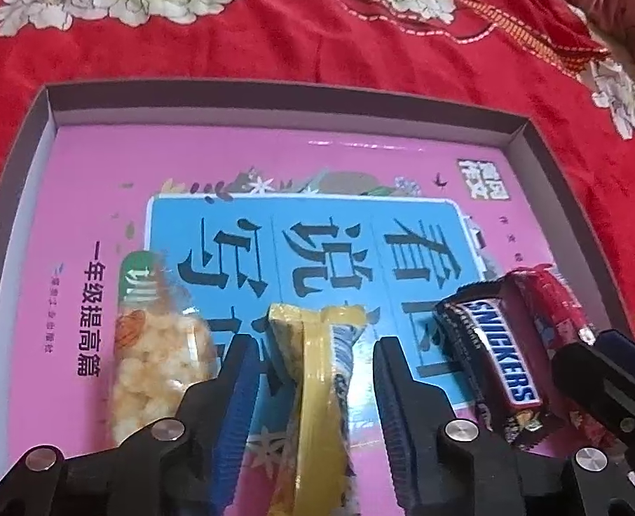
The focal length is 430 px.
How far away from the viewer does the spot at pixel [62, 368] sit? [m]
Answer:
0.146 m.
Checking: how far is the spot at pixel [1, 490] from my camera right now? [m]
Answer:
0.054 m.
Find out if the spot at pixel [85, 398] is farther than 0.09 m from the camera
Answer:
Yes.
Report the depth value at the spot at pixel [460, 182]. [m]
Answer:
0.251 m.
